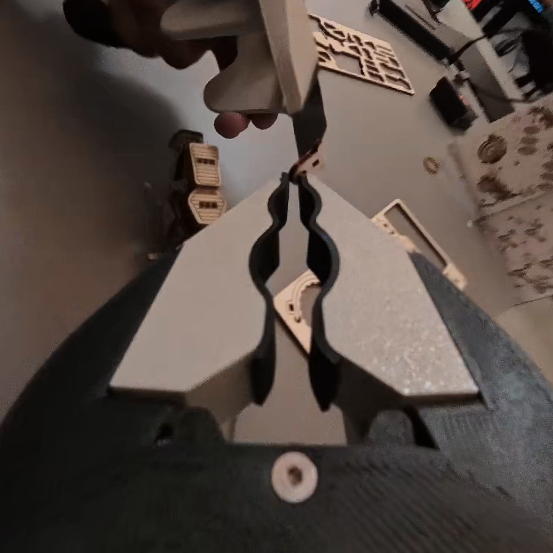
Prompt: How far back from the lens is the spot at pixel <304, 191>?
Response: 0.120 m

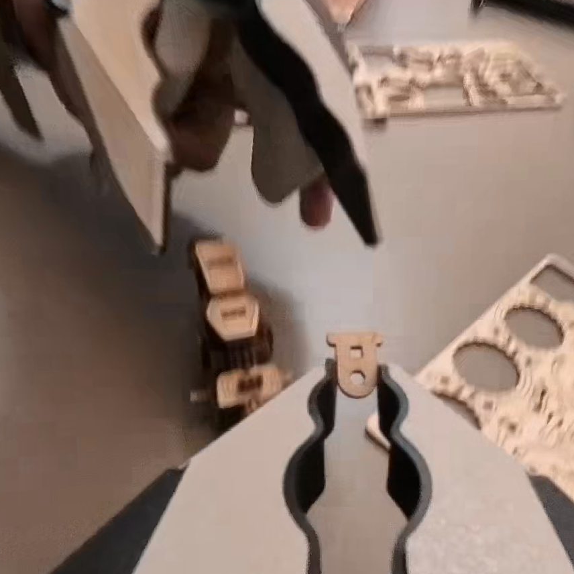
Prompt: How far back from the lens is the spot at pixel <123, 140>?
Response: 0.163 m

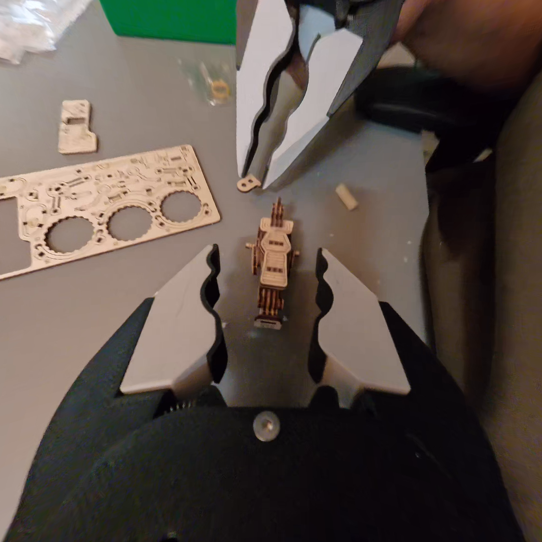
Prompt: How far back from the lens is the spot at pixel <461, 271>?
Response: 0.168 m

